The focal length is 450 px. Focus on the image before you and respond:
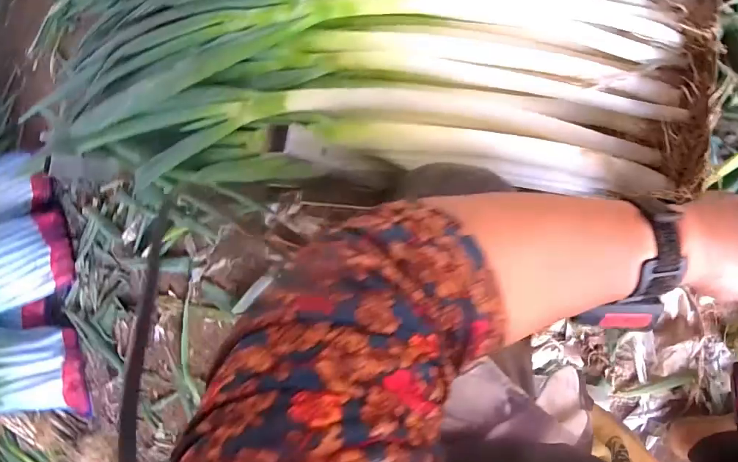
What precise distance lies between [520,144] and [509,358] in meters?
0.204

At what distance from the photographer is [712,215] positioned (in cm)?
24.1

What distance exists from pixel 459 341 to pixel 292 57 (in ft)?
1.141

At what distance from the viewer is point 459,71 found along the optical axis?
411 millimetres

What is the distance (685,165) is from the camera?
1.092 feet

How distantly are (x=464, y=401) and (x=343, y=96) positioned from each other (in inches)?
11.88

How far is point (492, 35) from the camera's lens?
397 millimetres

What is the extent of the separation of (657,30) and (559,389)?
35.9 centimetres

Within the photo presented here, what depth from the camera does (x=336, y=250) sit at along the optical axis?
0.212 meters

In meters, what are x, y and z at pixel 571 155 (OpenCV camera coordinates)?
(0.183, -0.076, 0.388)

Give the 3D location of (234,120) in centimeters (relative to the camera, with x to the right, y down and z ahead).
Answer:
(-14.7, -11.9, 45.9)

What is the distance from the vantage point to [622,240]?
0.231m

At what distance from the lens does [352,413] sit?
153 millimetres

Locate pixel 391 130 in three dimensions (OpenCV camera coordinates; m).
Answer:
(0.018, -0.096, 0.429)

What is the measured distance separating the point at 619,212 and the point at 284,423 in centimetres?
21.0

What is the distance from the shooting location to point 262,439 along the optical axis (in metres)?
0.135

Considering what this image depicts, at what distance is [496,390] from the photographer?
303mm
